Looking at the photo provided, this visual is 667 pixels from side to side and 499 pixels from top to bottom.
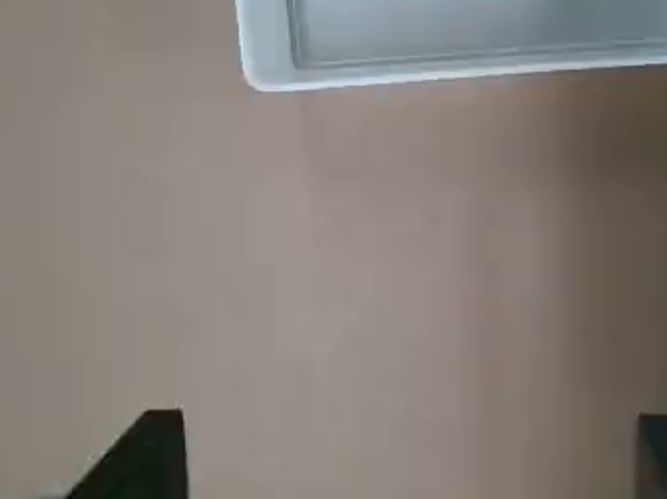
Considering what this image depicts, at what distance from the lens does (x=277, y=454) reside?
674 millimetres

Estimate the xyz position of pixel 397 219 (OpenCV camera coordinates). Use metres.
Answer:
(0.052, -0.024, 0.612)

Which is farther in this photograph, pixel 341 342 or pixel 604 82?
pixel 341 342

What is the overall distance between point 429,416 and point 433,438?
0.02 meters

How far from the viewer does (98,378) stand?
0.68m

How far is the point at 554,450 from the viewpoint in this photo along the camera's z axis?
25.02 inches

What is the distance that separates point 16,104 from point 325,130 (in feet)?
0.79

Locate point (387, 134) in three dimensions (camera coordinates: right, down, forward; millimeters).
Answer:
(43, -90, 598)

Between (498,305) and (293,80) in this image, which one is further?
(498,305)

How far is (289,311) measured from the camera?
0.64m

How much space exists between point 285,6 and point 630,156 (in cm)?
28.8

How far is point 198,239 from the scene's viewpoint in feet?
2.10

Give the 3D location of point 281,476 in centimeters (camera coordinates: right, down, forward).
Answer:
(-4.0, 18.8, 67.7)

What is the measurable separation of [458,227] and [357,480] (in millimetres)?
231

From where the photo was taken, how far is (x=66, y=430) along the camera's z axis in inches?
27.44

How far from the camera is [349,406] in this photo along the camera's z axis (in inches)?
25.76

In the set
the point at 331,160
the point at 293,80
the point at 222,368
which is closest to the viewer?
the point at 293,80

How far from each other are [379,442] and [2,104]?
1.321ft

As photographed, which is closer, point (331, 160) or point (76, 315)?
point (331, 160)

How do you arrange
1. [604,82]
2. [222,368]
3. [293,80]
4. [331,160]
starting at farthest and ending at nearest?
[222,368], [331,160], [604,82], [293,80]

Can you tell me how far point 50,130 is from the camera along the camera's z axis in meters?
0.64

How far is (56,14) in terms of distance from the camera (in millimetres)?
617

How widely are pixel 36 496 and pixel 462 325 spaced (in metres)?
0.39
